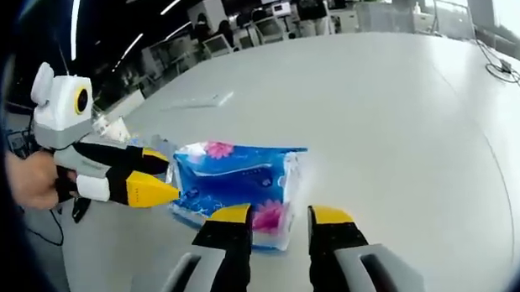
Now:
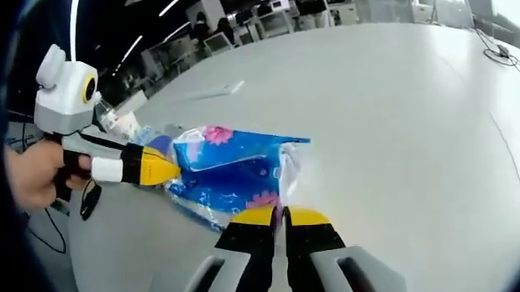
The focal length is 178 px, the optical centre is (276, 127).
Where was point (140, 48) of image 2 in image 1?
[141, 45]
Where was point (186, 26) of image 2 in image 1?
[187, 26]
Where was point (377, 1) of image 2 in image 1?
[378, 8]
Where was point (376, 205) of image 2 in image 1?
hidden
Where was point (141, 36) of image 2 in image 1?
[142, 34]
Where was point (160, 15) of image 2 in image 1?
[161, 14]
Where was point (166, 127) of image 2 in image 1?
[153, 139]
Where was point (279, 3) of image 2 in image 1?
[280, 7]
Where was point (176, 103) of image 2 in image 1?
[169, 109]
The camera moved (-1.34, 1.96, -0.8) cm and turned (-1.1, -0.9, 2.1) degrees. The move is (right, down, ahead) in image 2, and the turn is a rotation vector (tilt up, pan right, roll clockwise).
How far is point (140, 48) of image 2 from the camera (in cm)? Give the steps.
Match in image 1: (141, 45)
Lens distortion: too large to triangulate
Depth by eye ~ 359.9 cm
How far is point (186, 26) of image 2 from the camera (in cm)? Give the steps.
Match in image 1: (187, 26)
Lens distortion: too large to triangulate
Depth by eye ~ 398.7 cm
